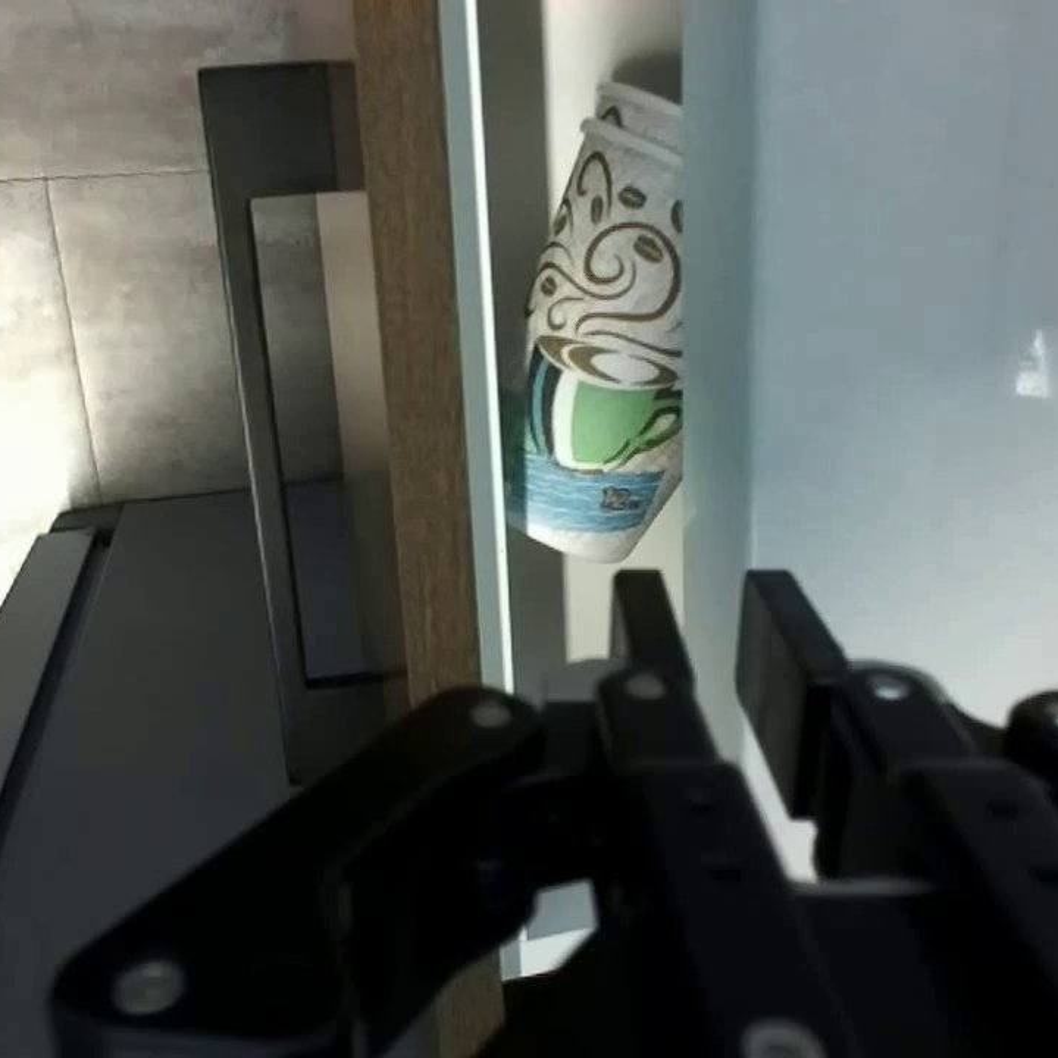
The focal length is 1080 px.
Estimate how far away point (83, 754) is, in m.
0.610
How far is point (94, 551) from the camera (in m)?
0.961
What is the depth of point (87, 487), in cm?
106.6
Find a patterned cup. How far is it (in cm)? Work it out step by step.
Location: (595, 423)
Edge pixels: (590, 558), (604, 122)
Span in pixels = sqrt((604 - 590)**2 + (558 - 122)**2) = 436 px
Real span ~ 12.3 cm
Depth = focal length * real span / span in pixels = 1080 * 12.3 / 436 = 30.5 cm
